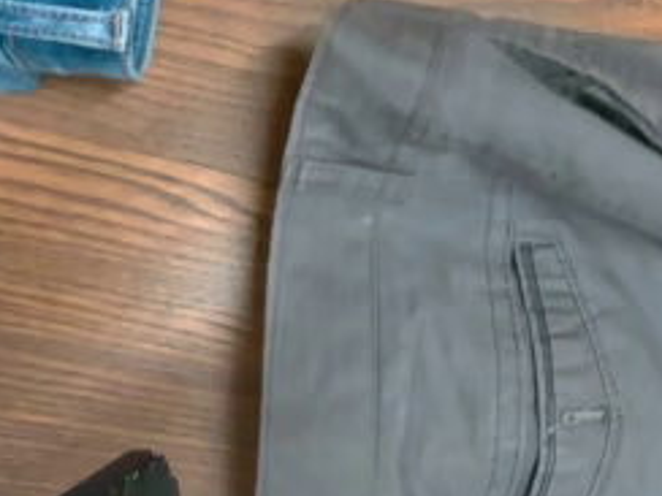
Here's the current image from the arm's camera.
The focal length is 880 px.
Measured from the camera, the spot at 592,229 is 13.7 inches away.
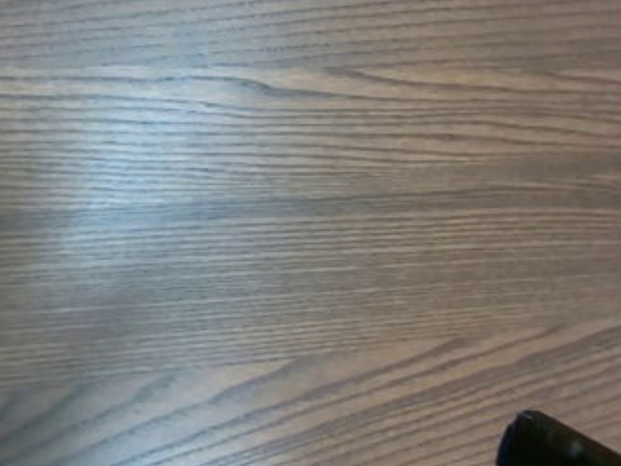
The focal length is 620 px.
Measured from the camera, the spot at 96,132 is 12.1 inches away.
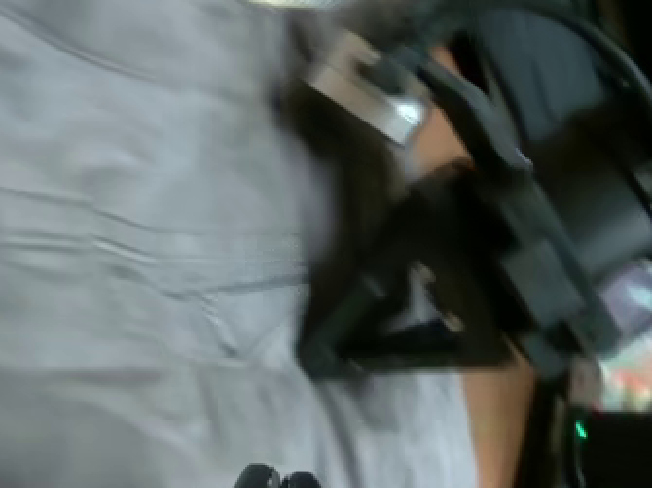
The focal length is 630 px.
Measured from the camera, the spot at 185,313 is 8.4 inches away.
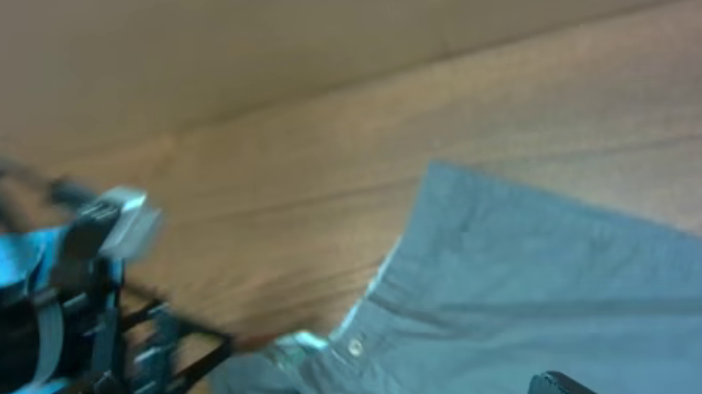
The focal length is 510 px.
Measured from the camera, the spot at 431,140 is 24.4 inches away.
